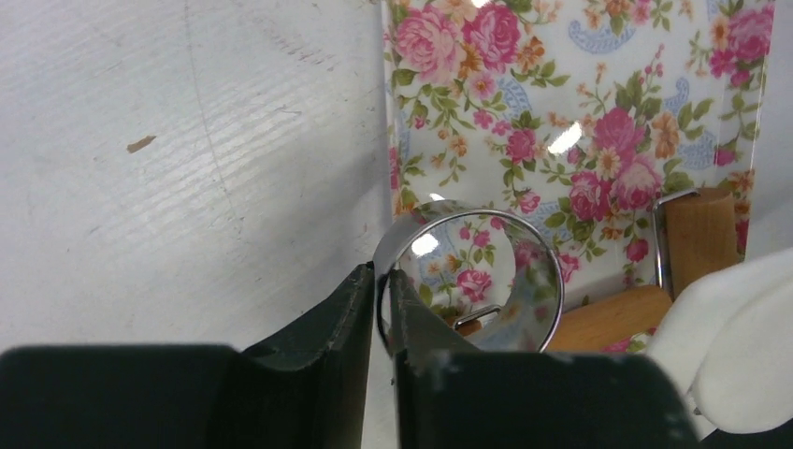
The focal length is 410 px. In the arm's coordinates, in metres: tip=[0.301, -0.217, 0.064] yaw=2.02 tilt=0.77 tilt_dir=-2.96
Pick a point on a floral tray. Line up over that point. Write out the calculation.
Floral tray: pixel (573, 107)
Where the gripper would land: (358, 248)
Gap right in the picture ≈ 0.113 m
Gap up in the picture ≈ 0.071 m
Picture right, in the arm's axes = (cos(yaw), sin(yaw)) = (cos(2.02), sin(2.02)) = (-0.434, 0.901)
Picture up, in the arm's axes = (-sin(yaw), cos(yaw)) = (-0.901, -0.434)
Move = gap right * picture right + gap up * picture up = 0.113 * (-0.434, 0.901) + 0.071 * (-0.901, -0.434) = (-0.113, 0.071) m
New position = tip + move = (0.301, -0.217) + (-0.113, 0.071) = (0.188, -0.146) m
Length of the move = sqrt((-0.113)^2 + 0.071^2) = 0.133 m
Lined up already (within 0.02 m)? 0.133 >= 0.02, so no
